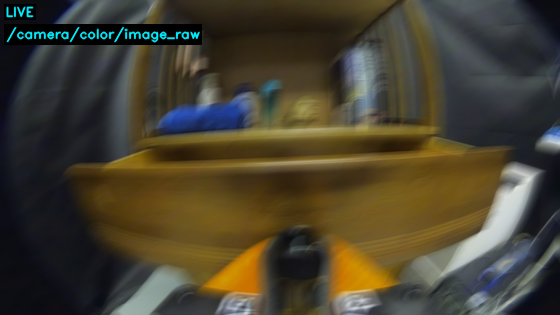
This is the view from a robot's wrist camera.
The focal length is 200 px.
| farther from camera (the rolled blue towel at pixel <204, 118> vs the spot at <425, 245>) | the rolled blue towel at pixel <204, 118> |
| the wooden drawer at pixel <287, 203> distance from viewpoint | 15.0 centimetres |
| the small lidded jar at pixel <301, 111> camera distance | 57.7 centimetres |
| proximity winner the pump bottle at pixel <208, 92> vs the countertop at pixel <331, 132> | the countertop |
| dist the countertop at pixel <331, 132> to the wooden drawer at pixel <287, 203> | 19.3 centimetres |
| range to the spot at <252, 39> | 59.9 centimetres |
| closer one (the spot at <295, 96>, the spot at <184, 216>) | the spot at <184, 216> |
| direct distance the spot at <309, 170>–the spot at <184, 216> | 11.5 centimetres |
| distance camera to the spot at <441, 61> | 86.1 centimetres |
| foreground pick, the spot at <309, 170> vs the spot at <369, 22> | the spot at <309, 170> |
